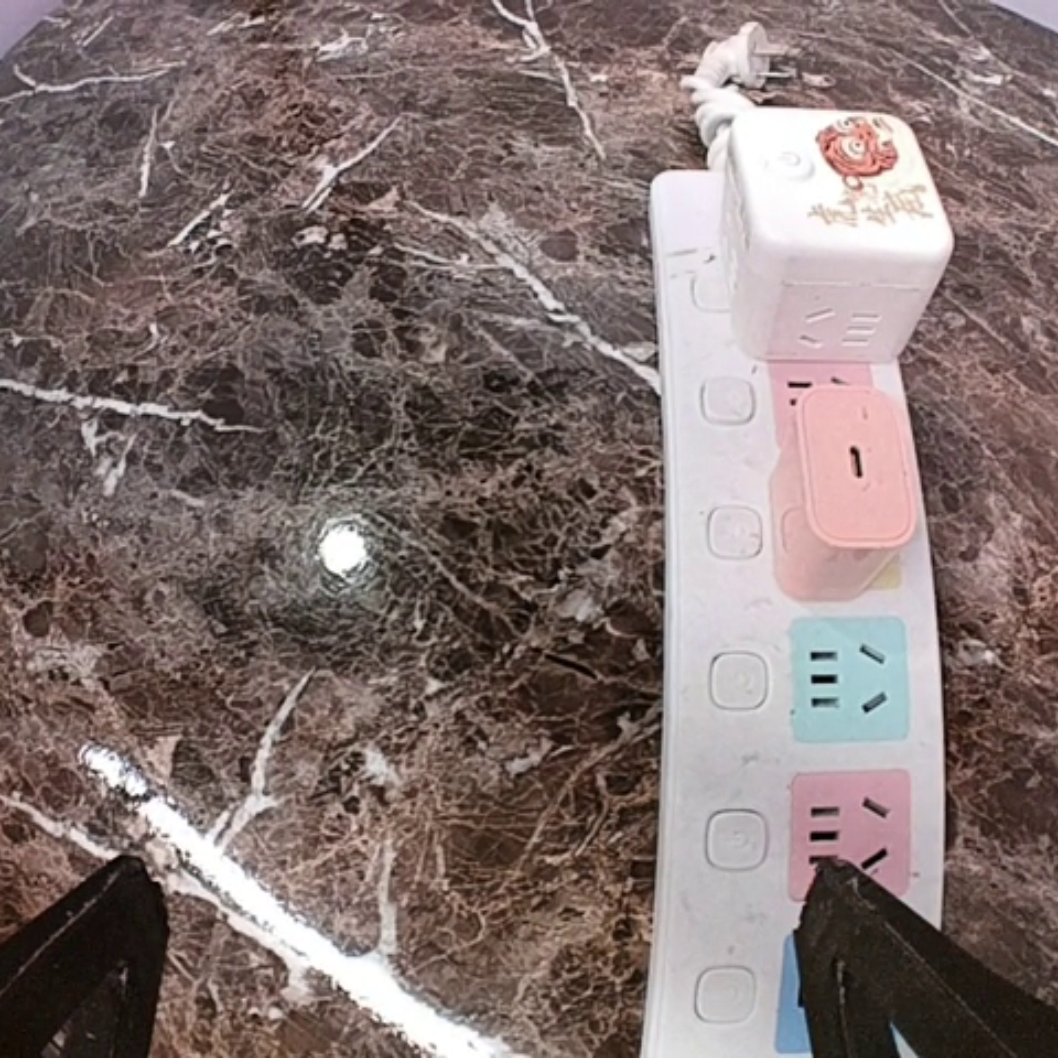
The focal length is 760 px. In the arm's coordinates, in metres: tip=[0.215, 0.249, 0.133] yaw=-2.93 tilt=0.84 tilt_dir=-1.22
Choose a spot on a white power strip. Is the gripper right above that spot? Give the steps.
White power strip: pixel (779, 781)
Spot straight below the gripper: (552, 863)
Offset right in the image: about 0.061 m
Offset up in the image: about 0.020 m
Image right, in the arm's axes = (cos(yaw), sin(yaw)) = (cos(-2.93), sin(-2.93)) = (-0.978, -0.210)
Image up, in the arm's axes = (-sin(yaw), cos(yaw)) = (0.210, -0.978)
Move = offset right * image right + offset up * image up = 0.061 * (-0.978, -0.210) + 0.020 * (0.210, -0.978) = (-0.055, -0.032) m
Goal = tip + move = (0.215, 0.249) + (-0.055, -0.032) = (0.160, 0.217) m
Distance to move = sqrt((-0.055)^2 + (-0.032)^2) = 0.064 m
Lined up (within 0.02 m)? 0.064 >= 0.02, so no
